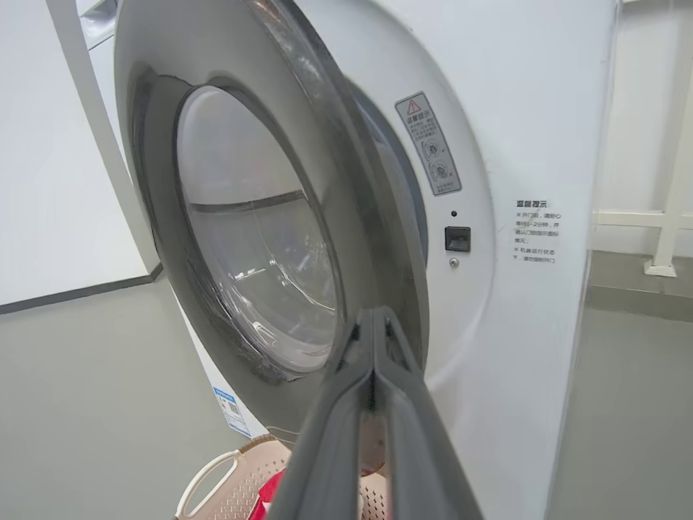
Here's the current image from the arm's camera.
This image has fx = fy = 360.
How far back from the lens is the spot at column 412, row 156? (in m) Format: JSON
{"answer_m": 0.310}
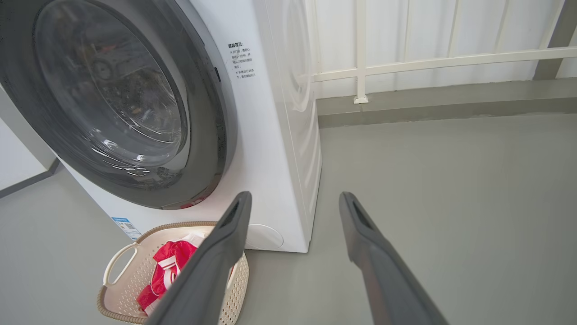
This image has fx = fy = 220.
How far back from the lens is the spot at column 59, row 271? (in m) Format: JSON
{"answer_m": 0.713}
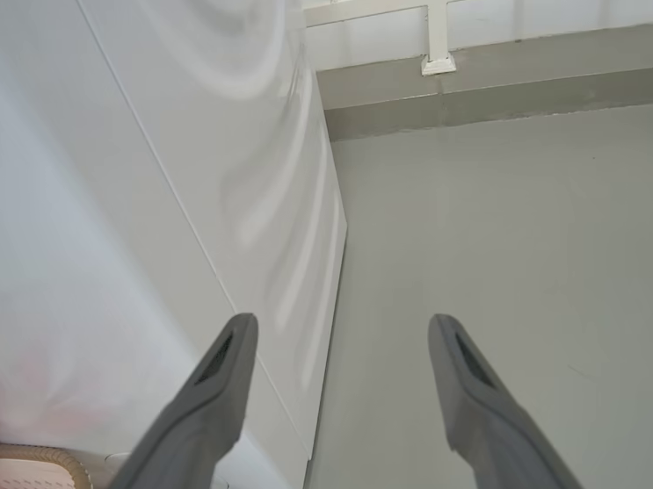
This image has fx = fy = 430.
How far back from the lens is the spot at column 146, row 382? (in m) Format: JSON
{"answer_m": 0.262}
